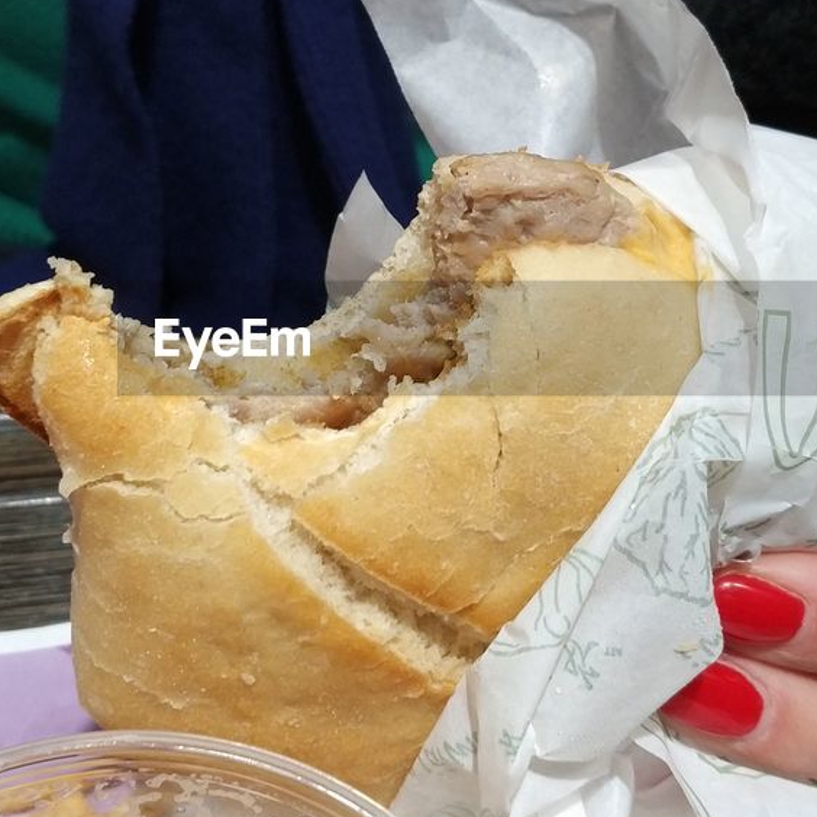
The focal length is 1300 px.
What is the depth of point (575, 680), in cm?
18.4
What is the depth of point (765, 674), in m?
0.206
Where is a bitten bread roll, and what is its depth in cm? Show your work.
Location: (355, 464)
Endpoints: (77, 636), (694, 258)
Span in the image = √((694 - 77)² + (636 - 258)²) = 724 px
Real span ≈ 9.7 cm
Distance = focal length × real span / span in the image = 1300 × 9.7 / 724 = 17.4 cm
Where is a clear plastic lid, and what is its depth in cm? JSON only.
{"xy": [128, 806], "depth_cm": 19.3}
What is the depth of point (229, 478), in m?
0.168
